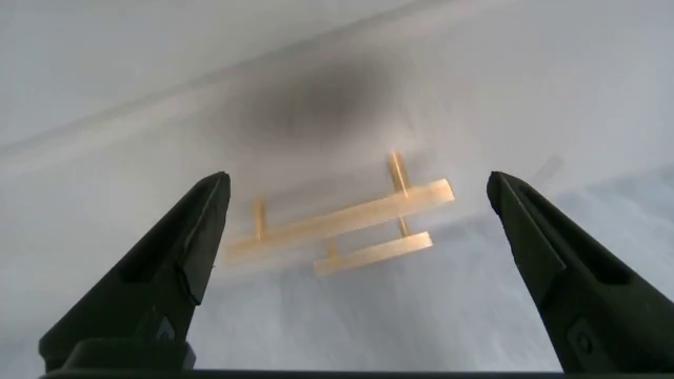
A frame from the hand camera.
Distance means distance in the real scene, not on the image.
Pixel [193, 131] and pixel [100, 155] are 2.1 inches apart.
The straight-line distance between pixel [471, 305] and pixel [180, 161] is 23.2 inches.
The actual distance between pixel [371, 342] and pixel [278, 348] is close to 7.4 inches.
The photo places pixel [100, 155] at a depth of 7.5 inches.
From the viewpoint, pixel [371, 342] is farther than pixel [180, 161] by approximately 17.3 inches.
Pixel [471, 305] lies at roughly 24.9 inches from the camera.
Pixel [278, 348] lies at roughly 27.3 inches from the camera.
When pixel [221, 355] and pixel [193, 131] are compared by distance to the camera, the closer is pixel [193, 131].
